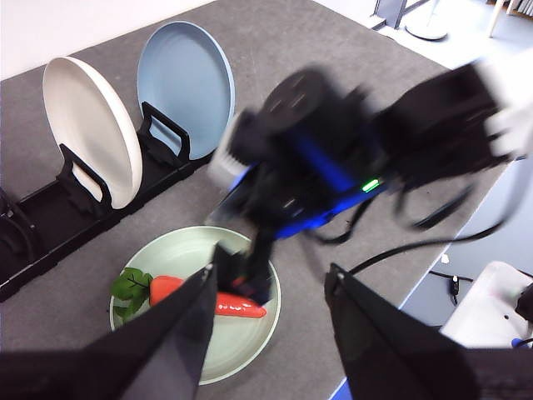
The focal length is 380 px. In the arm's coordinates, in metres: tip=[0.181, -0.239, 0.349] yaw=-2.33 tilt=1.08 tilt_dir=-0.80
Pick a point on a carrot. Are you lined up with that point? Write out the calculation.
Carrot: pixel (230, 304)
Going straight down, the gripper lands: below the picture
Gap right in the picture ~ -0.029 m
Gap up in the picture ~ 0.142 m
Picture right, in the arm's axes = (cos(yaw), sin(yaw)) = (cos(-2.33), sin(-2.33)) = (-0.688, -0.725)
Picture up, in the arm's axes = (-sin(yaw), cos(yaw)) = (0.725, -0.688)
Move = gap right * picture right + gap up * picture up = -0.029 * (-0.688, -0.725) + 0.142 * (0.725, -0.688) = (0.123, -0.077) m
Goal = tip + move = (0.181, -0.239) + (0.123, -0.077) = (0.304, -0.316) m
Length of the move = sqrt(0.123**2 + (-0.077)**2) = 0.145 m
Lined up (within 0.02 m)? 0.145 >= 0.02, so no
